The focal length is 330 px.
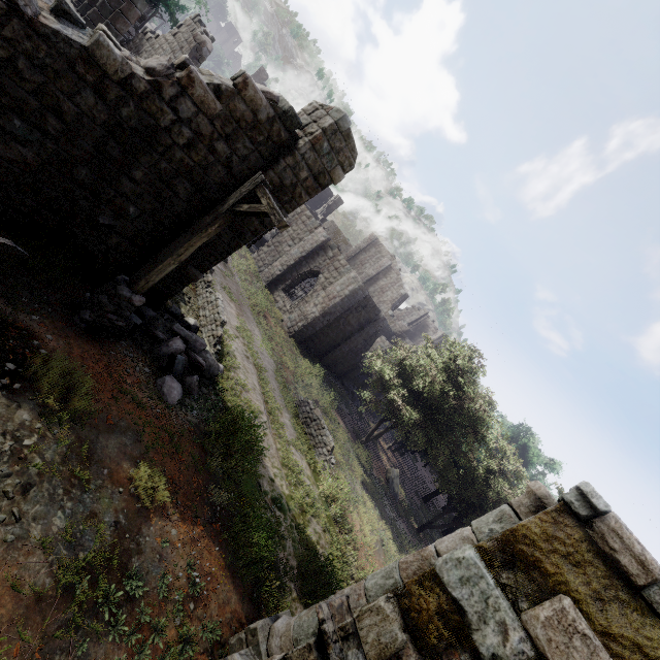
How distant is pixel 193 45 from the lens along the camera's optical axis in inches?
582

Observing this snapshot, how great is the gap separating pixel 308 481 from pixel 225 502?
4.58m

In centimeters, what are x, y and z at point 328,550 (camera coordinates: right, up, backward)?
(-5, -644, -965)

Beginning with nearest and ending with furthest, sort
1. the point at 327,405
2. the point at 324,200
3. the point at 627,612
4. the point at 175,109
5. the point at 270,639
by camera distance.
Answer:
the point at 627,612 < the point at 270,639 < the point at 175,109 < the point at 327,405 < the point at 324,200

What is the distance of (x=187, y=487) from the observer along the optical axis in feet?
21.6

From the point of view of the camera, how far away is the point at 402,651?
159 inches

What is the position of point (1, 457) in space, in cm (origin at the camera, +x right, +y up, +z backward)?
(-416, -161, -418)

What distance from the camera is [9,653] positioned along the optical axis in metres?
3.30

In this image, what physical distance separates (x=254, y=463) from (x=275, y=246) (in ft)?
64.8

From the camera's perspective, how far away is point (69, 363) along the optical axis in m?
5.96

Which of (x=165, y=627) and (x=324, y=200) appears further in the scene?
(x=324, y=200)

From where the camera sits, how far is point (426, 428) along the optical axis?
1686 centimetres

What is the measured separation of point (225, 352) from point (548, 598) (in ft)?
34.1

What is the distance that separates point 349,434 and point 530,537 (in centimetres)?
1672

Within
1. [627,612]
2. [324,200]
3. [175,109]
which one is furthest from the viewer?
[324,200]

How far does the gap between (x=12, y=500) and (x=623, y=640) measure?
6.90 meters

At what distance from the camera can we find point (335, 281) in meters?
21.8

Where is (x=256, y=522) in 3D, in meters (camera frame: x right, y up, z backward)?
(-1.67, -4.36, -7.47)

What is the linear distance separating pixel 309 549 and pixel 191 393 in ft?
17.1

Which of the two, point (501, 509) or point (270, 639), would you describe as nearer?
point (501, 509)

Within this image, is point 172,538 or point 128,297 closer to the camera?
point 172,538

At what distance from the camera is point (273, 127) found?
7.40 metres

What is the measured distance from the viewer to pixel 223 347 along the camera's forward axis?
11.9 metres
